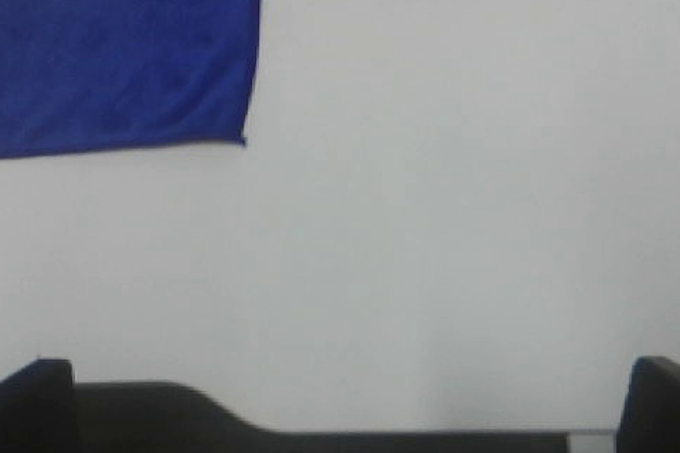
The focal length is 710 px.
Q1. Test item: indicate whether the blue cloth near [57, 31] is located left or right of the gripper.
A1. Left.

Q2. On the wrist camera, does the arm need to shift up or down to be pointed dead at the blue cloth?
A2. Up.

